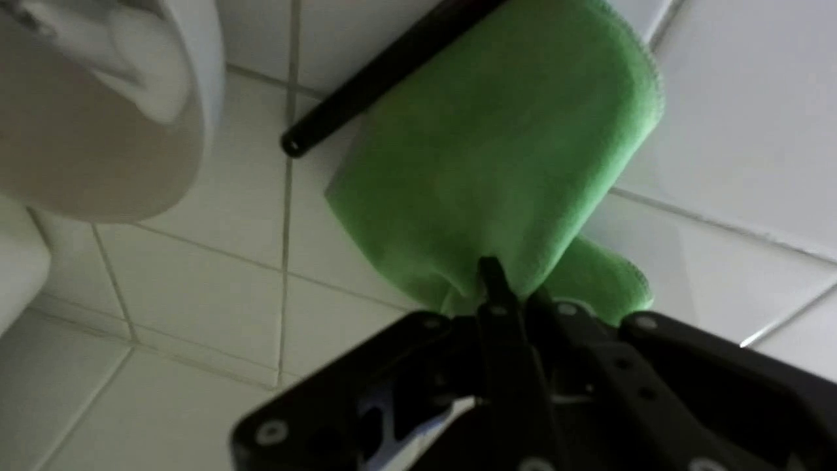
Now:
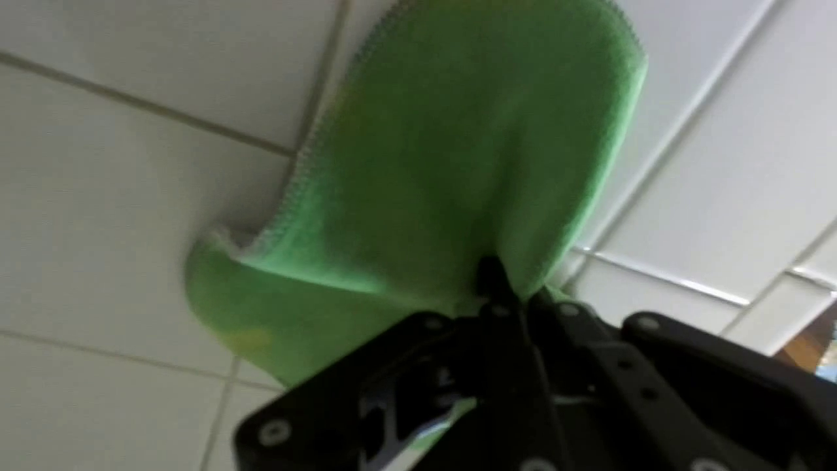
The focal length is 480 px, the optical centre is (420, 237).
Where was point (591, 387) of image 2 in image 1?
on the gripper
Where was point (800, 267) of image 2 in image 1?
out of view
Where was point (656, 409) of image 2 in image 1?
on the gripper
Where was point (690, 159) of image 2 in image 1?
out of view
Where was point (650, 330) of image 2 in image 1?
on the gripper
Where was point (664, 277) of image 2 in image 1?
out of view
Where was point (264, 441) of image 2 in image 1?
on the gripper
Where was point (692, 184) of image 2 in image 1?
out of view
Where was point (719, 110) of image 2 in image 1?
out of view
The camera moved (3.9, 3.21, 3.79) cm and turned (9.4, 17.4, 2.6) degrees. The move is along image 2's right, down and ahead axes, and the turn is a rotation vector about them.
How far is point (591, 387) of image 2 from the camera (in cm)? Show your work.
Match in image 1: it moves with the camera, so can't triangulate
Depth ≈ 9.8 cm
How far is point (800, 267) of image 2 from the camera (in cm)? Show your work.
Match in image 1: out of view, so can't triangulate
Depth ≈ 18.7 cm
